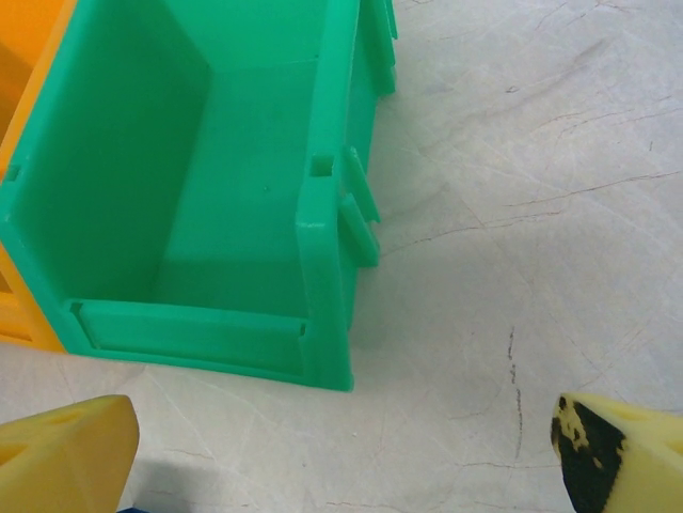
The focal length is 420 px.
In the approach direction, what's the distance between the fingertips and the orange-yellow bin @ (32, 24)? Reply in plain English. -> About 18.8 cm.
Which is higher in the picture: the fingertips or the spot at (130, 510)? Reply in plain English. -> In the picture, the fingertips appear higher than the spot at (130, 510).
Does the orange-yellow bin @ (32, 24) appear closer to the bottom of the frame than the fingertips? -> No.
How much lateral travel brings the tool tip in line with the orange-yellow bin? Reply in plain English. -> Approximately 16.6 cm to the left.
